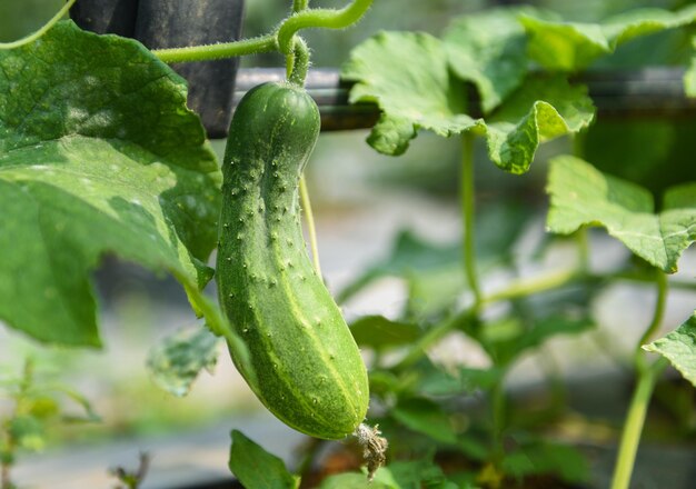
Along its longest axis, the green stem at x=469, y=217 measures 0.090 meters.
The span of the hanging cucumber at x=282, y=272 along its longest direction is 0.140 meters.
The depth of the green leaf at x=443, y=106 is 0.635 meters.
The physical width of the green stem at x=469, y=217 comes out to 0.006 meters.
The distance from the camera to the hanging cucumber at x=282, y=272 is 0.517 meters.
